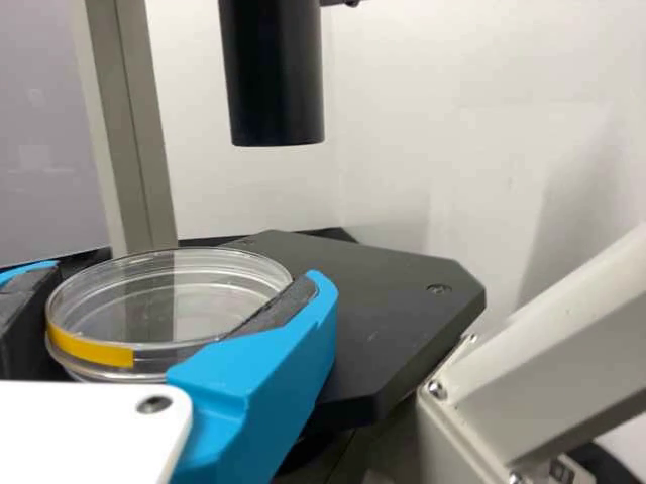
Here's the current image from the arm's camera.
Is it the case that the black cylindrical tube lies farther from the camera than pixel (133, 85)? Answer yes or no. no
